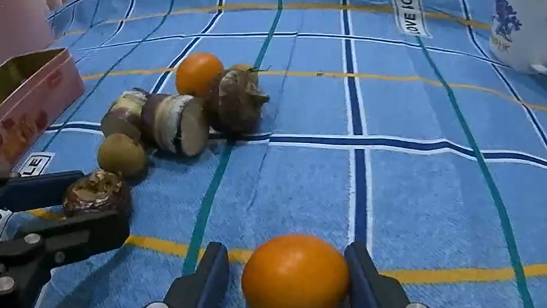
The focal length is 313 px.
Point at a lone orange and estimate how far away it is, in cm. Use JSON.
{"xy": [295, 281], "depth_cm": 9.1}
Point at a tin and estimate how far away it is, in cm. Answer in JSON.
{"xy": [25, 114], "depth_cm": 19.0}
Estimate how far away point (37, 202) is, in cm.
13.2
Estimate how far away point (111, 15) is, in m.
0.391
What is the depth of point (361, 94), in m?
0.208
